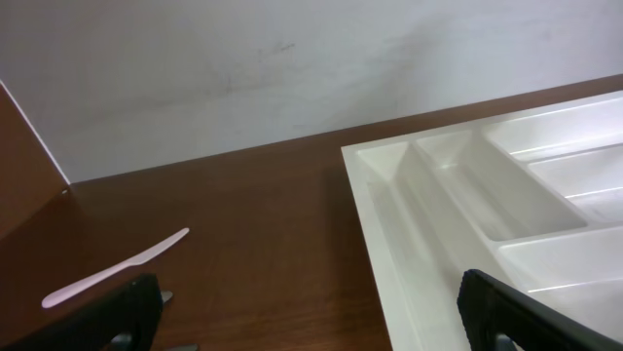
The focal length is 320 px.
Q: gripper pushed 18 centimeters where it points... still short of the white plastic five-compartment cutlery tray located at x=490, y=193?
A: yes
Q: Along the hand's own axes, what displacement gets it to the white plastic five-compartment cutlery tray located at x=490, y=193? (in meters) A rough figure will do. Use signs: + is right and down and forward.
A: [0.21, 0.11, 0.25]
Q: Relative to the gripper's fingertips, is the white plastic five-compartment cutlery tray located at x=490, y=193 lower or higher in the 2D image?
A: higher
